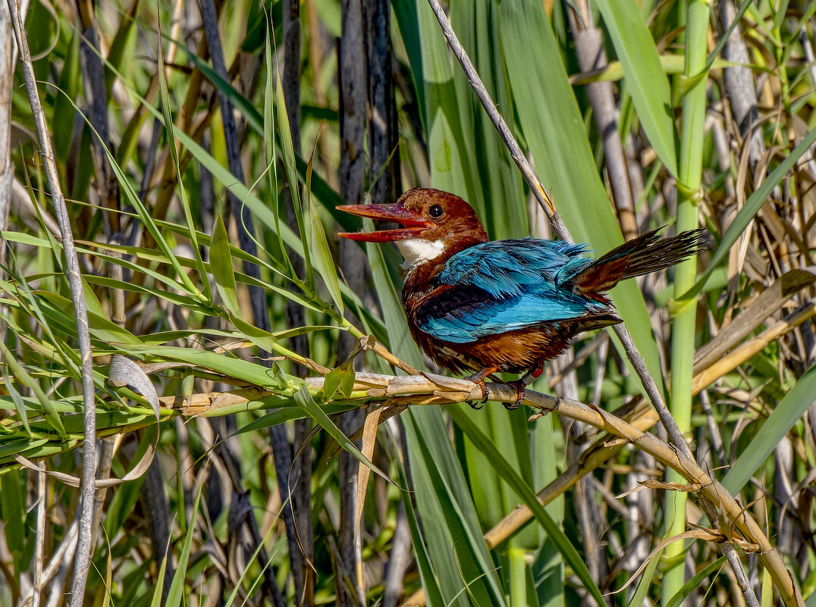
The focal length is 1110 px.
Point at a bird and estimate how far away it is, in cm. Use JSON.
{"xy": [503, 286], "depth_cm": 83.6}
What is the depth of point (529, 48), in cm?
80.2
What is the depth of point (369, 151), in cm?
97.5
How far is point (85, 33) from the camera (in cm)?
101.6
